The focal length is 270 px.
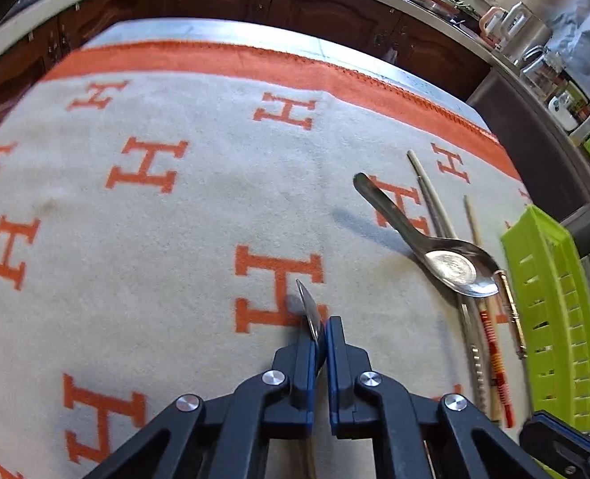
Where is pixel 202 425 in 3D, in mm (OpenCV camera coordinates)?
(-28, 52, 62)

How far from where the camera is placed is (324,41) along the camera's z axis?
0.336 meters

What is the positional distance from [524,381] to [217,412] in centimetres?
23.0

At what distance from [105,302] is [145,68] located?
0.733ft

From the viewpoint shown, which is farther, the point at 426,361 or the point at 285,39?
the point at 285,39

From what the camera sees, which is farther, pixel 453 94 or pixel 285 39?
pixel 453 94

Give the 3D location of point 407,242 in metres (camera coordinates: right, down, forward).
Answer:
(0.071, 0.001, 0.163)

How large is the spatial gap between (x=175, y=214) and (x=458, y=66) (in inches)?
39.32

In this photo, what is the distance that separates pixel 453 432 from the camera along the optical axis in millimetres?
49

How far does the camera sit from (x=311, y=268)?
0.143 m

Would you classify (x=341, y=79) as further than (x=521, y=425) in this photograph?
Yes

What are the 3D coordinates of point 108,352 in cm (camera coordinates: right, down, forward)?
(-8.6, 4.9, 9.5)

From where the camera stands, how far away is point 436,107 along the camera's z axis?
309 millimetres

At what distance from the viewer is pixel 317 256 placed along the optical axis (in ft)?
0.483

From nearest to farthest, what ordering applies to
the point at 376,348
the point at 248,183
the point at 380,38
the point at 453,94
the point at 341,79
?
the point at 376,348, the point at 248,183, the point at 341,79, the point at 380,38, the point at 453,94

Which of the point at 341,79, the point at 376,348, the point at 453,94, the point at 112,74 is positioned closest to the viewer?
the point at 376,348

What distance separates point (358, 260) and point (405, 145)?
0.465ft

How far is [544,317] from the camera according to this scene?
143 millimetres

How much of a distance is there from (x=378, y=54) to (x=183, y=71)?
2.403 feet

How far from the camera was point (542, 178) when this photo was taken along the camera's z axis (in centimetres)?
48.6

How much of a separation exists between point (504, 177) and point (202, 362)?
0.394 m

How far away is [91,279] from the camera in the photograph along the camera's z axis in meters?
0.109

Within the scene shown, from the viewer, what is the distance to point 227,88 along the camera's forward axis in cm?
20.5
